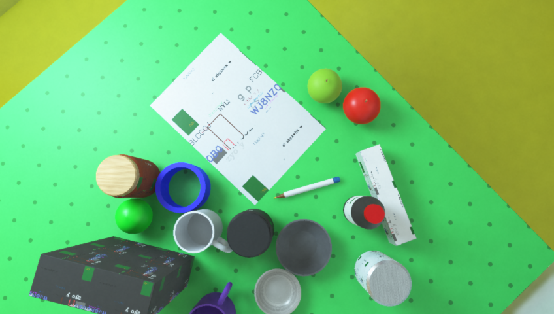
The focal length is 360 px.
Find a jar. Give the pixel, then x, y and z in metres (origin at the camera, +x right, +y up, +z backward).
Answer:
[127, 176], at (-0.253, -0.034, -0.608)

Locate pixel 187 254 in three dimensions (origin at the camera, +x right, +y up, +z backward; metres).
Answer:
(-0.175, -0.190, -0.704)

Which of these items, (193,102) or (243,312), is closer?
(243,312)

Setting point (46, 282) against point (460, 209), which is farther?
point (460, 209)

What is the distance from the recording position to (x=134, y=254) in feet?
2.03

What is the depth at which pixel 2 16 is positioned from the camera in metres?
1.60

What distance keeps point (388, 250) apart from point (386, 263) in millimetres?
115

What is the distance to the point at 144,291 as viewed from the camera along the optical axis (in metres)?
0.49

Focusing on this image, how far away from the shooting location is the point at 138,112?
0.74 meters

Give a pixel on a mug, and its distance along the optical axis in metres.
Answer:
(200, 231), 0.709 metres

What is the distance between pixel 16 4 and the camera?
1.61 meters

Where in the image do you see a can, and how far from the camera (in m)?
(383,278), 0.589 m

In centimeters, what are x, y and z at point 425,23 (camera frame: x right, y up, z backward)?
(63.8, 57.1, -155.1)

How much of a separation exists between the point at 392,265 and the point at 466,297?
216 mm

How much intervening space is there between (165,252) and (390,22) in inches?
53.17

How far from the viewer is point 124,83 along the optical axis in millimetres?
748

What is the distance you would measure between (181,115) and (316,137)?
27.8 centimetres

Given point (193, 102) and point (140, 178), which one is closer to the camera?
point (140, 178)

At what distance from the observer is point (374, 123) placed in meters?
0.73

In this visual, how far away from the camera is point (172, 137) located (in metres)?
0.73
